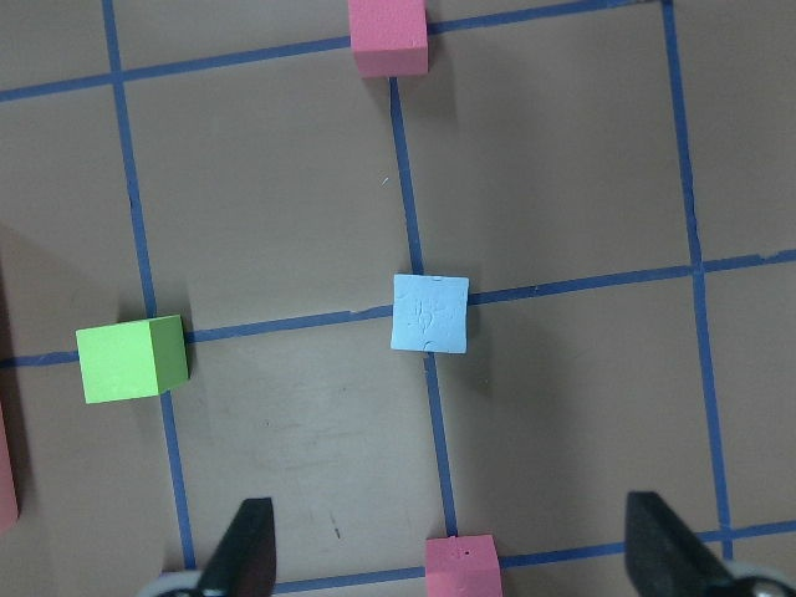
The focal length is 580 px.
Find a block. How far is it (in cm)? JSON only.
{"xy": [133, 360], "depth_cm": 45.4}
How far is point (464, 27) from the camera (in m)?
0.486
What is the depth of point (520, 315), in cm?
49.9
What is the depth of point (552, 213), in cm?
49.3
